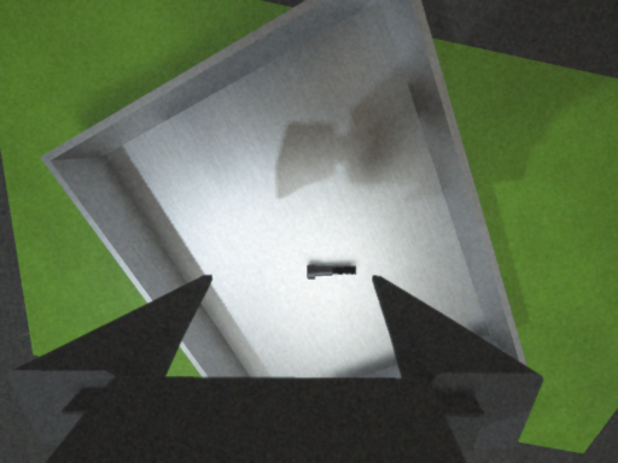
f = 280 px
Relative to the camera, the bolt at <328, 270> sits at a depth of 223 millimetres.
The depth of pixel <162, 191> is 217 millimetres.
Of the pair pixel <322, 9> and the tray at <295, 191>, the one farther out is the tray at <295, 191>.
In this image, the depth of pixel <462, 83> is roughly 188 millimetres.
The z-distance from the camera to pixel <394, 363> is 261 millimetres.
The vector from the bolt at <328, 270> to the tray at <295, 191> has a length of 69 millimetres.
